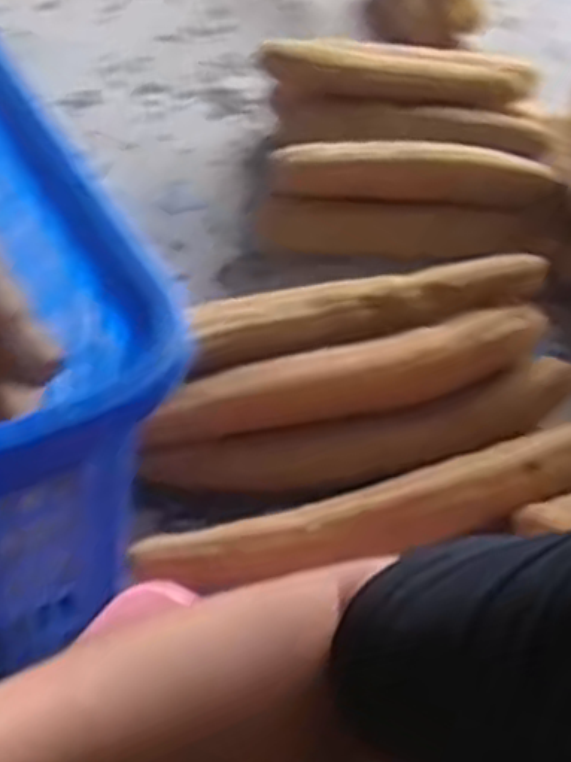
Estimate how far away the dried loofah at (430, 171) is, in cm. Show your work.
Opposite edges: (268, 165), (558, 180)
Real span: about 38.9 cm
Span in the image = sqrt((558 - 268)^2 + (180 - 165)^2) = 290 px
Focal length: about 1040 px
Distance from the camera = focal length * real span / span in the image = 1040 * 38.9 / 290 = 139.5 cm
